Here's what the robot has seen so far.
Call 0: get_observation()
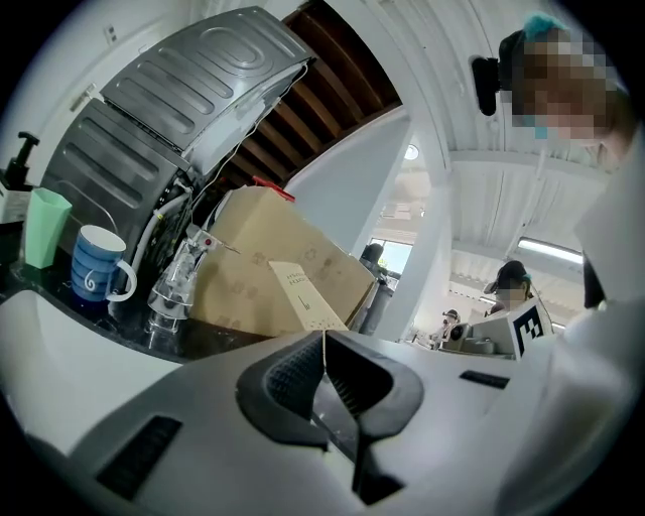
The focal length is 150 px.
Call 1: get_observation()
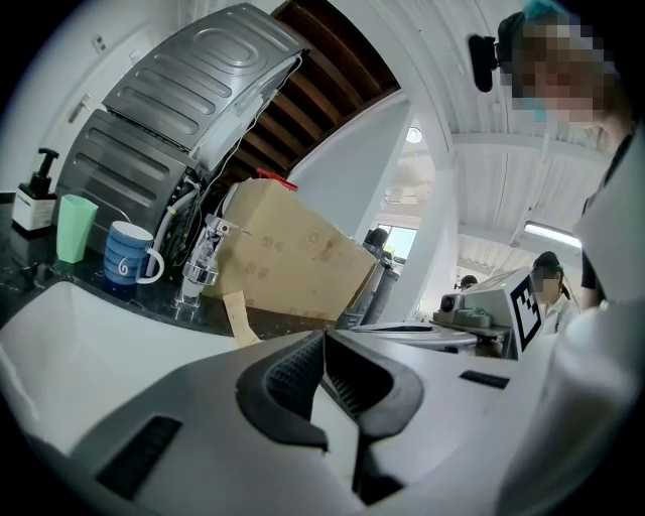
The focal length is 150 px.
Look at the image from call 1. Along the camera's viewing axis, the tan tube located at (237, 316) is 0.27m out.
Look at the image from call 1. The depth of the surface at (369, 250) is 1.14m.
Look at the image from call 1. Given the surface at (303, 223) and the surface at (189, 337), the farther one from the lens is the surface at (303, 223).
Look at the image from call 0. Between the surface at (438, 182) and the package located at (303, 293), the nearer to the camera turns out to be the package located at (303, 293).
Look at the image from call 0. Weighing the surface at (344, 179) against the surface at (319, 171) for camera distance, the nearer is the surface at (344, 179).
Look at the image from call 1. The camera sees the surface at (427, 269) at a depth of 1.22m.
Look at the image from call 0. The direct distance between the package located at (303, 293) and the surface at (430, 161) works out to 1.92m.
